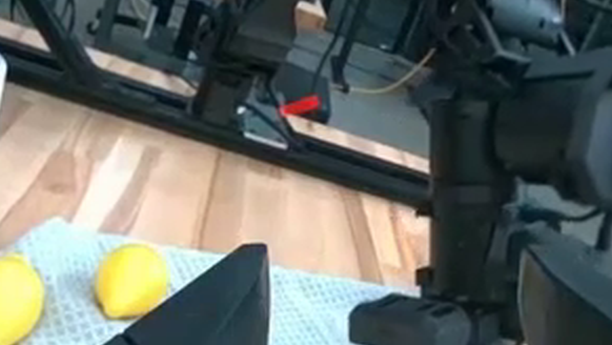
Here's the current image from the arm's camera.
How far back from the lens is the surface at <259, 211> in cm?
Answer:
65.6
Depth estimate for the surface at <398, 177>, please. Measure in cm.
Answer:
82.7
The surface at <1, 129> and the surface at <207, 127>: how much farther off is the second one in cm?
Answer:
12.6
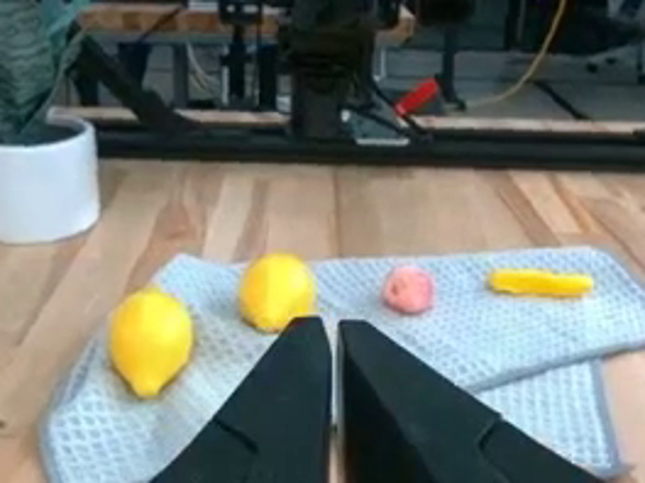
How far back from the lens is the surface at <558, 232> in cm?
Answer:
63.1
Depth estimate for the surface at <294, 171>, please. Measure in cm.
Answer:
73.8
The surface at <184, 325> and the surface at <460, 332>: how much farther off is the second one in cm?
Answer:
6.2
